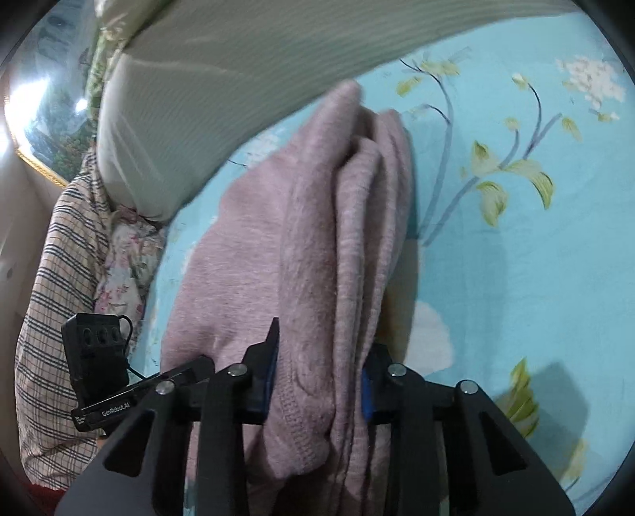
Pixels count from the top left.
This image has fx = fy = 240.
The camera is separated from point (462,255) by 100 millimetres.
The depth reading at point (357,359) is 87 millimetres.
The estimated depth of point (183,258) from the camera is 409 millimetres.
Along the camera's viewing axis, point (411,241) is 122 millimetres out.
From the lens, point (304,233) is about 91 millimetres away.
